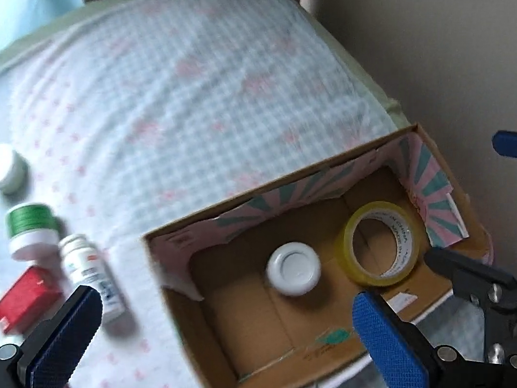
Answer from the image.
Q: In terms of actual size, which is smaller: the tape roll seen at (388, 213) or the white lid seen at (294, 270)?
A: The white lid
Q: For the tape roll, the stationary target, which direction must the white lid be moved horizontally in the image?
A: Right
